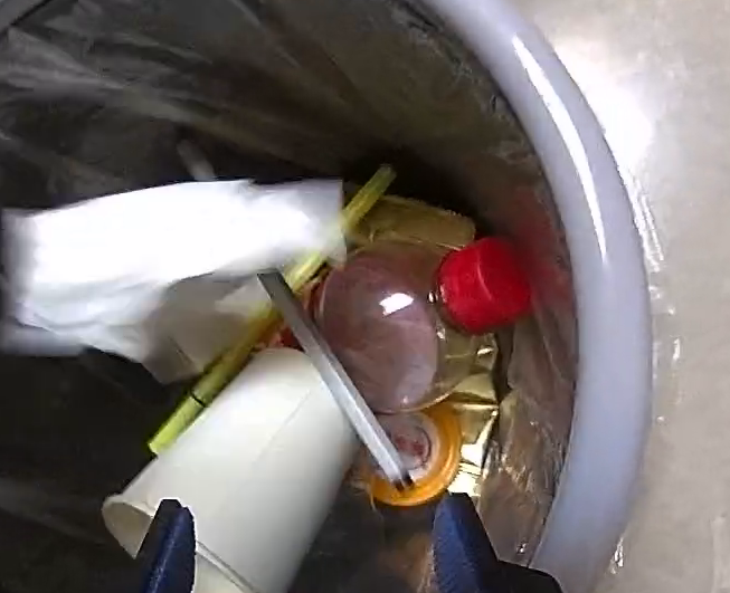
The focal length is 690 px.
please estimate depth for pixel (531,73)
Measure in millimeters. Reply in plain English.
It's 115mm away.

depth of pixel (473,328)
Measure in millimeters. Reply in plain English.
It's about 235mm away.

How far off is pixel (463,434) from whoever took this picture, in millimeters? Reply in plain English.
The depth is 266mm.

Say which is more distant from the camera: pixel (123,220) or pixel (581,161). Reply in plain English.
Pixel (123,220) sits farther back.

Distance from camera to pixel (434,464): does it exceed 490mm?
No.

